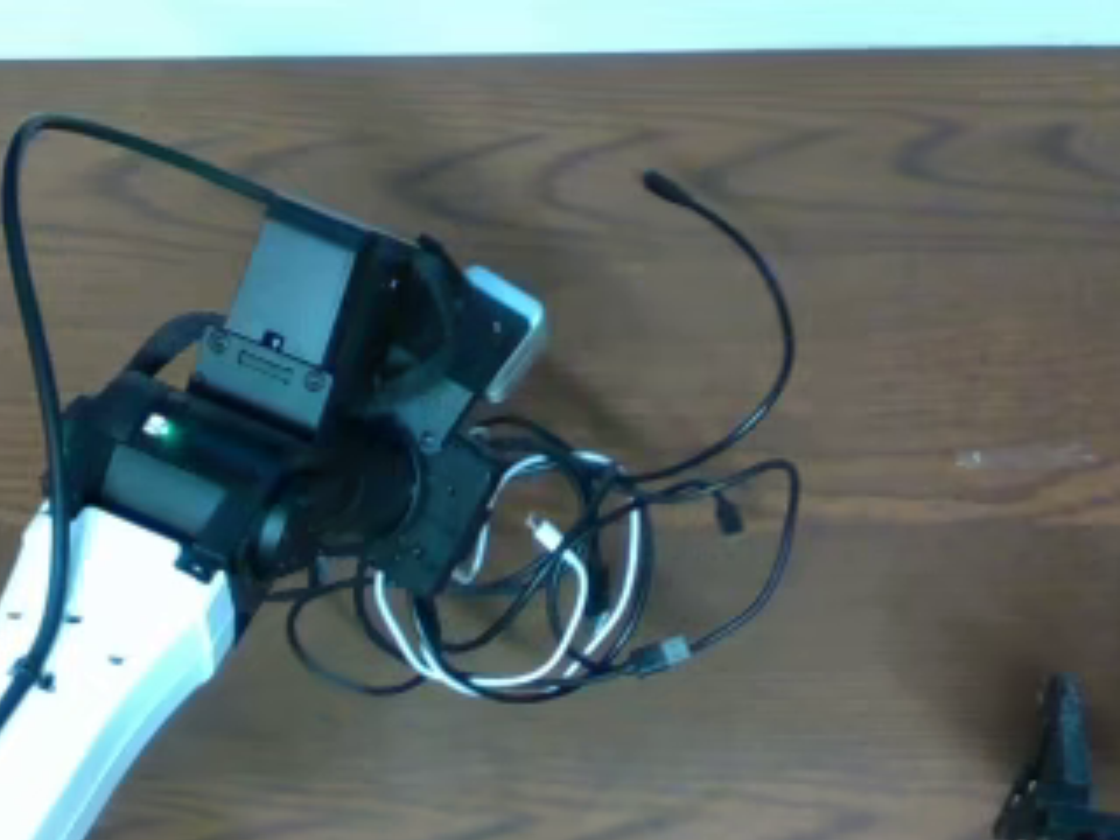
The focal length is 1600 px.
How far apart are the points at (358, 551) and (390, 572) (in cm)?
1.8
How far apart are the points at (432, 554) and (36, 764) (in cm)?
25.1
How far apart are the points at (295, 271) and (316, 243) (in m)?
0.012
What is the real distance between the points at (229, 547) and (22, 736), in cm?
8.5
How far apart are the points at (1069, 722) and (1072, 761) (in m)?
0.023
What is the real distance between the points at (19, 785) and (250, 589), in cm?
11.1
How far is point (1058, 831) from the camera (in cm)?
69.9
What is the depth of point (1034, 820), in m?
0.692
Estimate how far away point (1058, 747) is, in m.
0.705
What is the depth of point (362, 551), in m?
0.680
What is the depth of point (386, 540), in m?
0.666
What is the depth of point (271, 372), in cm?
55.3
